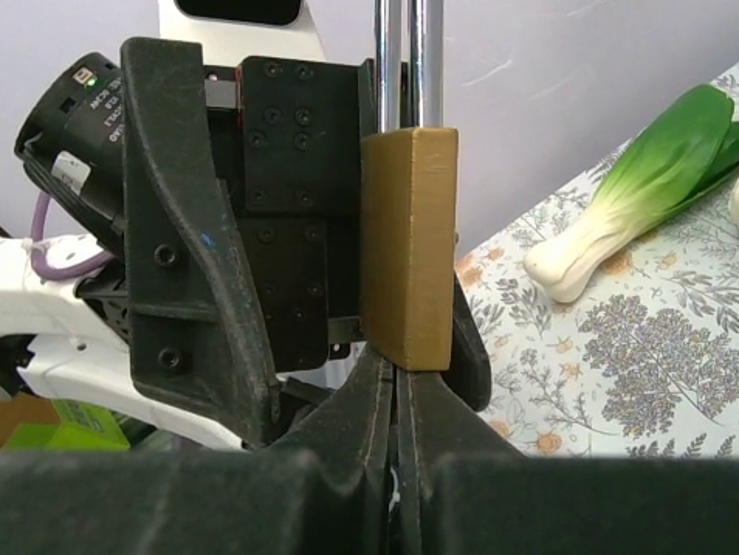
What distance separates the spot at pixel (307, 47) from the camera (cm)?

Looks like 21.3 centimetres.

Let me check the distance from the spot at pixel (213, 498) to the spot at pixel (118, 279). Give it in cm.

Around 32.2 centimetres.

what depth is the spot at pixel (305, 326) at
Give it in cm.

Around 19.8 centimetres.

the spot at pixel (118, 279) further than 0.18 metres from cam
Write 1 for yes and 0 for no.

1

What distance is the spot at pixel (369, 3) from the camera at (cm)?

Its depth is about 60.7 centimetres.

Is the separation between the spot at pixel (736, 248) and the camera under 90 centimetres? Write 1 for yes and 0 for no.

1

